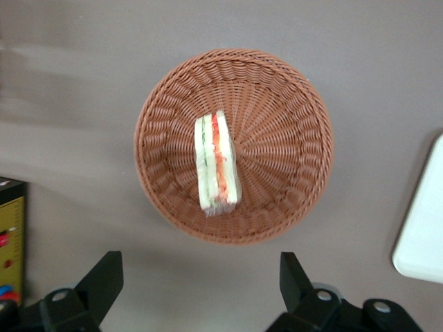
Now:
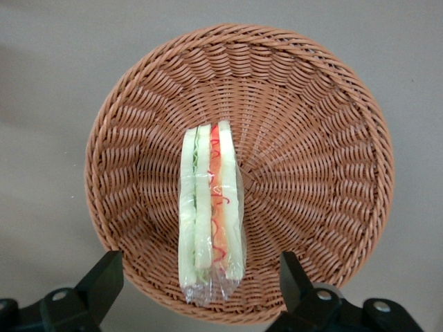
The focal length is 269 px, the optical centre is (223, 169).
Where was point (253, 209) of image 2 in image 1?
[246, 168]
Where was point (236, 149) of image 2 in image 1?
[230, 128]
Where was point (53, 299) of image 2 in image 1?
on the gripper
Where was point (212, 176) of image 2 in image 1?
[214, 145]
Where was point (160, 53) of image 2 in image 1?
[175, 72]
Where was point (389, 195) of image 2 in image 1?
[331, 148]
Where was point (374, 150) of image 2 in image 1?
[317, 120]
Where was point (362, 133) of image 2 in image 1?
[310, 110]
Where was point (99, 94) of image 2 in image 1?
[135, 101]
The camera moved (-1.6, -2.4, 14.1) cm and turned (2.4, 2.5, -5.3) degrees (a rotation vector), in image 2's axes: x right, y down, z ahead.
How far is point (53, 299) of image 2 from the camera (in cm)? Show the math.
Match in image 1: it moves with the camera, so can't triangulate
Estimated depth ≈ 10.1 cm
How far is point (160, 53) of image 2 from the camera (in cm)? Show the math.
Match in image 1: (175, 72)
Lens distortion: small
Without the rotation = (175, 72) rotated by (-2.4, -2.5, 5.3) degrees = (172, 79)
Shift in y = 79 - 53 = 26 px
Pixels from centre = 79 - 169 = -90 px
Depth = (focal length · move down - pixels from centre · move ahead) / shift = (269 · (-2.4) - (-90) · 14.1) / 26 = (-645.6 - (-1269)) / 26 = 623.4 / 26 = 24.0 cm
